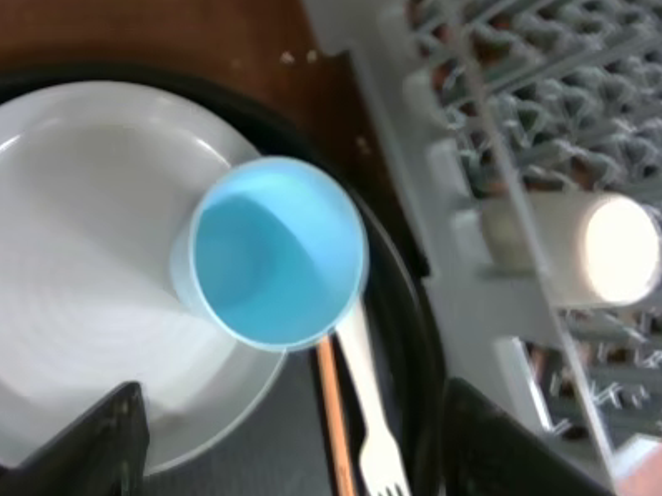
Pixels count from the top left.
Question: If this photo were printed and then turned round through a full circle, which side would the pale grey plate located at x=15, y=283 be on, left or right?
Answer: left

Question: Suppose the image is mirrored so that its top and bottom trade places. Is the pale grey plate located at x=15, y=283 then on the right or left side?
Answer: left

